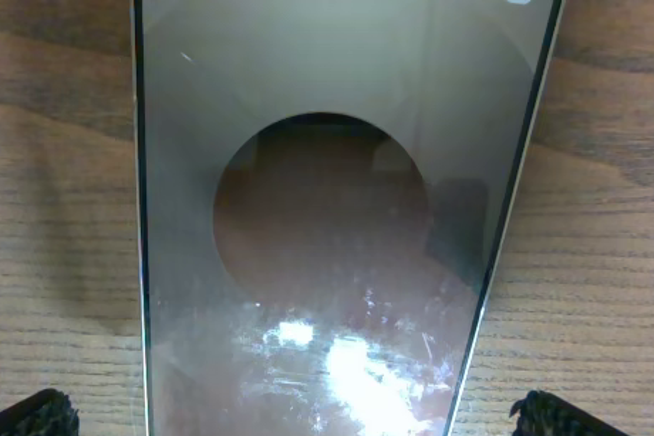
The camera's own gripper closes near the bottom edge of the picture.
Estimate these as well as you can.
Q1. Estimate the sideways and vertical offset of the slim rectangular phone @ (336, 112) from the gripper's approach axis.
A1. Right by 0.3 inches, up by 2.3 inches.

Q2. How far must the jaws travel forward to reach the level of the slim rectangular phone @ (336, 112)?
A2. 0.8 inches.

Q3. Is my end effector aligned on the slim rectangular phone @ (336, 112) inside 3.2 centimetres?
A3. No.

